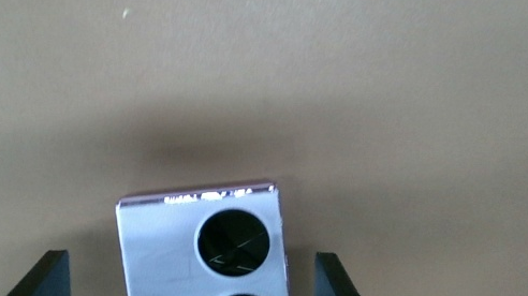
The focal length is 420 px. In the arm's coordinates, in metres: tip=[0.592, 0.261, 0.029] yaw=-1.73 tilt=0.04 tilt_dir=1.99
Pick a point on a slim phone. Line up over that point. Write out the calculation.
Slim phone: at (205, 265)
Where the gripper would land: (197, 238)
Error right in the image ~ 0.003 m
Error up in the image ~ -0.013 m
Image right, in the arm's axes = (cos(yaw), sin(yaw)) = (cos(-1.73), sin(-1.73)) = (-0.159, -0.987)
Image up, in the arm's axes = (-sin(yaw), cos(yaw)) = (0.987, -0.159)
Move = error right * image right + error up * image up = 0.003 * (-0.159, -0.987) + (-0.013) * (0.987, -0.159) = (-0.013, -0.001) m
Goal = tip + move = (0.592, 0.261) + (-0.013, -0.001) = (0.579, 0.260) m
Length of the move = sqrt((-0.013)**2 + (-0.001)**2) = 0.013 m
Already lined up (within 0.02 m)? 0.013 < 0.02, so yes
